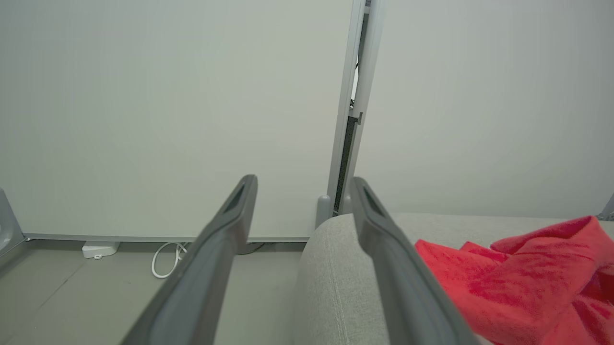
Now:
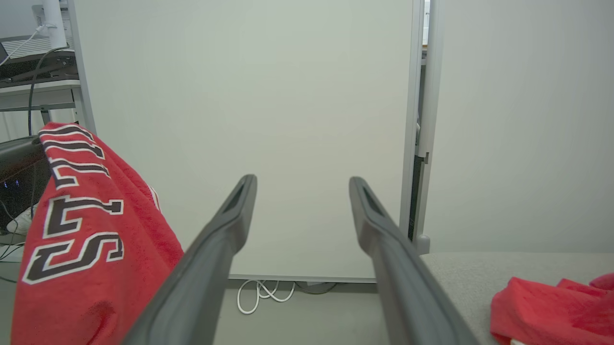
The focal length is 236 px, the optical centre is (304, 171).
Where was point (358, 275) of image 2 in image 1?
[287, 234]
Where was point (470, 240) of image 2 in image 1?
[393, 202]
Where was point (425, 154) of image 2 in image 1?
[358, 114]
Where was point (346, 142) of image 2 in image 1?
[277, 92]
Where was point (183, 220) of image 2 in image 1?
[77, 175]
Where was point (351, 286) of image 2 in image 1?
[279, 246]
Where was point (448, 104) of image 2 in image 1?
[387, 62]
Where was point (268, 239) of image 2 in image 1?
[187, 199]
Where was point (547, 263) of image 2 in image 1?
[454, 225]
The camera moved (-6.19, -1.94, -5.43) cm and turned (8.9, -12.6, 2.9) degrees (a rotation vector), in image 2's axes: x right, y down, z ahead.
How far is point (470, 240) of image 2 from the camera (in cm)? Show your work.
Match in image 1: (393, 202)
Lens distortion: small
With the camera's turn undone = (393, 202) rotated by (-8.9, 12.6, -2.9) degrees = (466, 240)
Parallax in x = 466 - 470 = -4 px, too small to triangulate
Depth by eye ≈ 72.3 cm
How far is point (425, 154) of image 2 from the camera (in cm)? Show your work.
Match in image 1: (358, 114)
Lens distortion: small
With the camera's turn undone = (358, 114) rotated by (-8.9, 12.6, -2.9) degrees = (412, 145)
Parallax in x = 412 - 425 = -13 px
Pixels from centre = 412 - 304 = 108 px
Depth = (focal length · move right - pixels from centre · move ahead) / parallax = (236 · (-6.19) - 108 · (-5.43)) / (-13) = (-1460.84 - (-586.44)) / (-13) = -874.4 / (-13) = 67.3 cm
